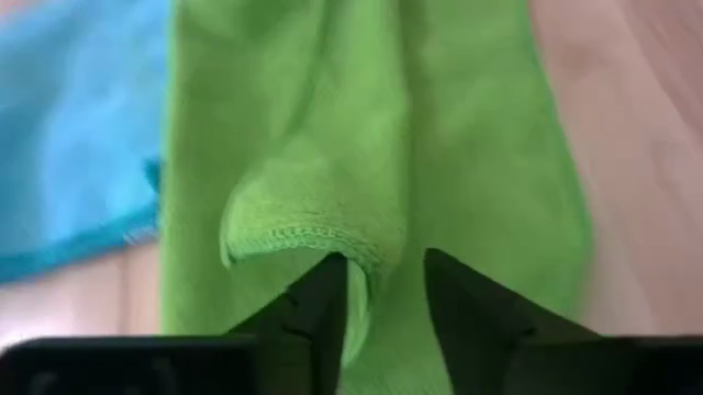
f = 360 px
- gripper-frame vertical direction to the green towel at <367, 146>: Up.
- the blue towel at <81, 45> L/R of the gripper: Left.
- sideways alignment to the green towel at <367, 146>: Left by 0.004m.
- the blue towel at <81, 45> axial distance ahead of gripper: 0.150m.
